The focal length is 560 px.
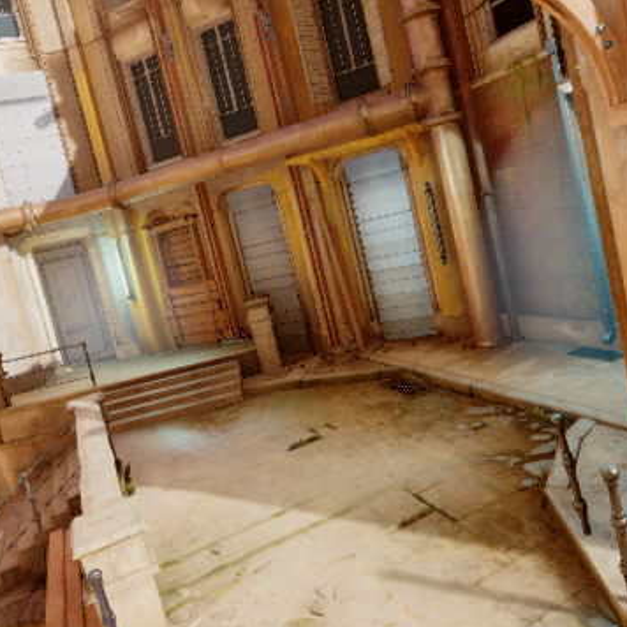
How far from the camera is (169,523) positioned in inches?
274

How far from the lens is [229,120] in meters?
12.8

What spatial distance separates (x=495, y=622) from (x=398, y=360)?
20.8ft

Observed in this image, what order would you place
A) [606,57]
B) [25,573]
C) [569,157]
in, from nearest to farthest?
[606,57], [569,157], [25,573]

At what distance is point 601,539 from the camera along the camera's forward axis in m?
4.68

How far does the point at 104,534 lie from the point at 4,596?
6.00 meters

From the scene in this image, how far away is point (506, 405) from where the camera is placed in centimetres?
793

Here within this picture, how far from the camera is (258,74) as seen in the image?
38.5 ft

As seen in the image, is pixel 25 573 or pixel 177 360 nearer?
pixel 25 573

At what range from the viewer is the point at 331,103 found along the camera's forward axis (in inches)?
450

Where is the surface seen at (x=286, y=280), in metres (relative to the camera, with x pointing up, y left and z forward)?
(0.81, 0.64, 12.98)

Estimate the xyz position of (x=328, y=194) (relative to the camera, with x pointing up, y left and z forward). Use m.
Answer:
(2.55, -0.31, 11.73)

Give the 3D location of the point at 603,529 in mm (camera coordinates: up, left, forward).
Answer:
(-1727, -2352, 4824)

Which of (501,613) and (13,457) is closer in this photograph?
(501,613)

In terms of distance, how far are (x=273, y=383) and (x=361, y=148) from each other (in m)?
5.00

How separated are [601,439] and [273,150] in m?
7.51

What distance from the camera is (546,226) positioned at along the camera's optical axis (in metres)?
8.91

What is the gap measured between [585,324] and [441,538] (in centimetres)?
501

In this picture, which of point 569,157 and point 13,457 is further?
point 13,457

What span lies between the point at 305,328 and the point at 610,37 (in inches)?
391

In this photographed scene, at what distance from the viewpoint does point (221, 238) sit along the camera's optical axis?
1312cm

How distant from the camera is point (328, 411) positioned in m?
9.44

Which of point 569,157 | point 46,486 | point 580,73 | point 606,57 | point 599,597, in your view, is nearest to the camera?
point 606,57
